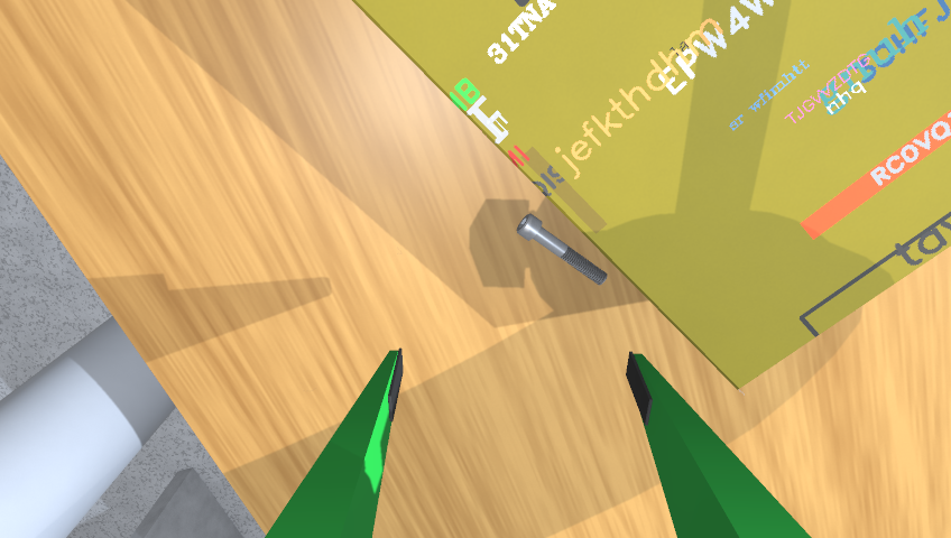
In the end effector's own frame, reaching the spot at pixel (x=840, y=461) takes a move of 16.2 cm to the right, 11.2 cm down and 7.7 cm forward.
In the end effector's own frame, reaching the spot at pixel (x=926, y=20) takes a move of 9.4 cm to the right, 8.1 cm up and 2.2 cm forward.
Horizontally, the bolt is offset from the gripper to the right.
